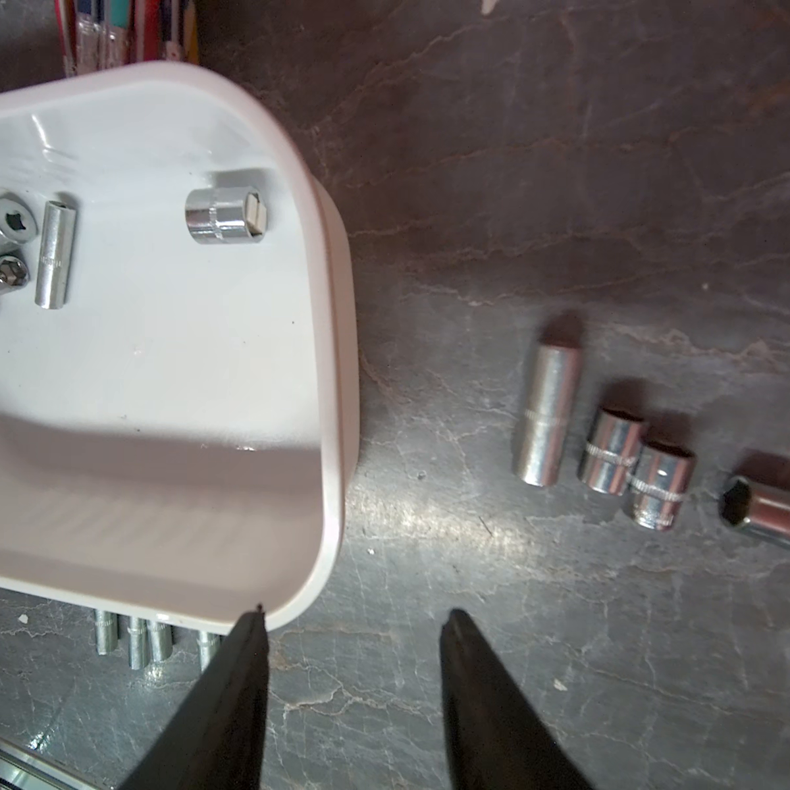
Projected onto the approach axis, the distance from the fingertips to the chrome cylindrical socket at <770, 514> comes to 5 cm.
Compared with the fingertips, the chrome cylindrical socket at <770, 514> sits off to the side by 13 cm right.
